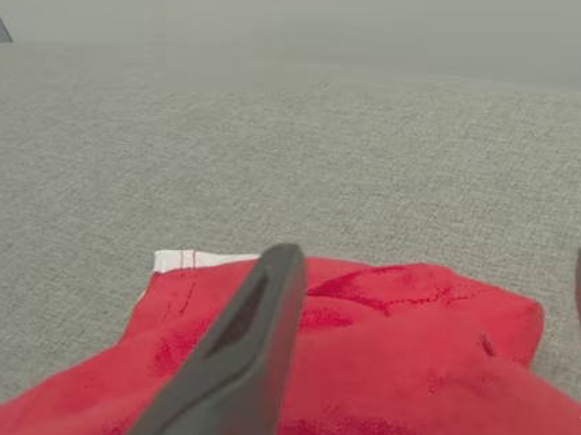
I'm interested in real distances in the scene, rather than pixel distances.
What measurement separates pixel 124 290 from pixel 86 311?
0.01 metres

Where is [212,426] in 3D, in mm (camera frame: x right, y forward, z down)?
(-8, 77, 23)

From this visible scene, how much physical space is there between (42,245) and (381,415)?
23.4 cm

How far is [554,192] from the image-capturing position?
0.846 feet

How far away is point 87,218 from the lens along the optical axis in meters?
0.32

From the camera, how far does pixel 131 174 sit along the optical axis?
0.34 m

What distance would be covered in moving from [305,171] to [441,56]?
453mm

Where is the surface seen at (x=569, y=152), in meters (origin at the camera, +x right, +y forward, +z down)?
(0.123, 0.281, -0.029)

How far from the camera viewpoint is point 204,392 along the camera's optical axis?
0.08 m

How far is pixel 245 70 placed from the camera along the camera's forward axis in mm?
444

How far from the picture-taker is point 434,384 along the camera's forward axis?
0.369 ft

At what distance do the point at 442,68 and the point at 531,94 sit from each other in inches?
14.97

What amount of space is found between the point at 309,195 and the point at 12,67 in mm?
329

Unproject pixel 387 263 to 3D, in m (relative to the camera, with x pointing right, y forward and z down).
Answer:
(0.036, 0.247, 0.017)

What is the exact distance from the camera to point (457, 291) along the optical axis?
0.616 ft

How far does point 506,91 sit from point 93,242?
0.22m

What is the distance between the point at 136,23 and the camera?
3.160 ft

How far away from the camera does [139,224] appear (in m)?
0.31
